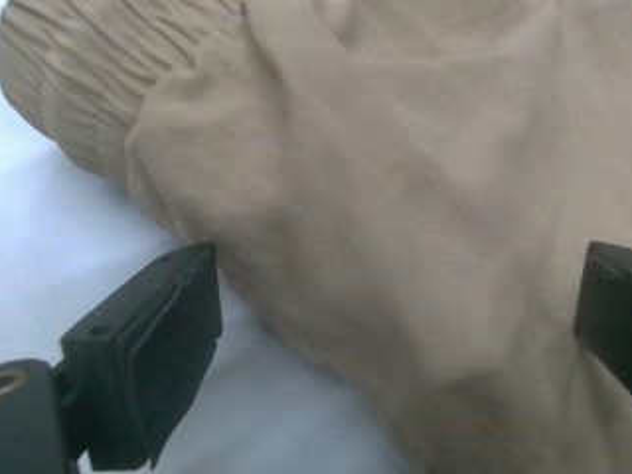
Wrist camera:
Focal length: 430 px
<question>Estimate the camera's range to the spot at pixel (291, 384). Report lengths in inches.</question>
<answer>4.6 inches</answer>
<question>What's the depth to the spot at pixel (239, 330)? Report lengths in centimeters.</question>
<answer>12.2 centimeters</answer>
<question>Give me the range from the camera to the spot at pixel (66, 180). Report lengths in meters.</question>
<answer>0.144 meters</answer>
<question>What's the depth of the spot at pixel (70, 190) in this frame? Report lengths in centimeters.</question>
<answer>14.3 centimeters</answer>
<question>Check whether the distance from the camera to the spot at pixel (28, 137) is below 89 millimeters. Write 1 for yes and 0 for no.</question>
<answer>0</answer>
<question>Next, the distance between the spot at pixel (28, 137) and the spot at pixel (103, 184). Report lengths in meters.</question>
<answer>0.033 meters</answer>
